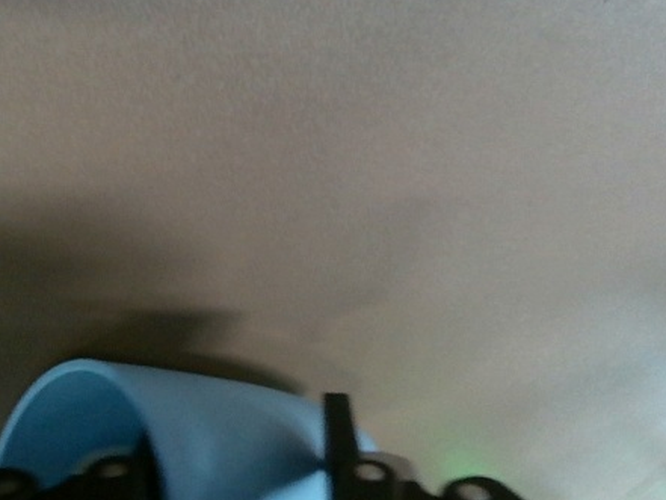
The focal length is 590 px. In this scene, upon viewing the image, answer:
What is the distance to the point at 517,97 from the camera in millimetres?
169

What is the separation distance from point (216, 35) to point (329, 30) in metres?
0.03

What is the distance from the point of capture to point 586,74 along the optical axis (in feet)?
0.58

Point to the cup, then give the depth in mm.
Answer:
(212,426), 136 mm

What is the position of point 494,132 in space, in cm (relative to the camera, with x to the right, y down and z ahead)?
(4.7, -3.5, 17.5)

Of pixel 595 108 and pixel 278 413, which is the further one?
pixel 595 108

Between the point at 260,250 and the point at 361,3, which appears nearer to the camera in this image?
the point at 361,3

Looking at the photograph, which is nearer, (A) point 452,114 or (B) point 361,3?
(B) point 361,3

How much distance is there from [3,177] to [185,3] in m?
0.05

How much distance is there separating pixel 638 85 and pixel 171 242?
0.514 ft

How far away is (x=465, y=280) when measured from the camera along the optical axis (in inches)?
8.89

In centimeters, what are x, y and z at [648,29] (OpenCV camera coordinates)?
(9.4, -6.6, 17.7)

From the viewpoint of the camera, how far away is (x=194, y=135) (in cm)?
12.6

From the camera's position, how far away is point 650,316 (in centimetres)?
35.6

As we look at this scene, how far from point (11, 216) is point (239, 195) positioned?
0.170ft

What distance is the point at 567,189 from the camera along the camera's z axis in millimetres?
216

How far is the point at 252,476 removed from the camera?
13.2cm

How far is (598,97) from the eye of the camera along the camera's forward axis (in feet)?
0.62
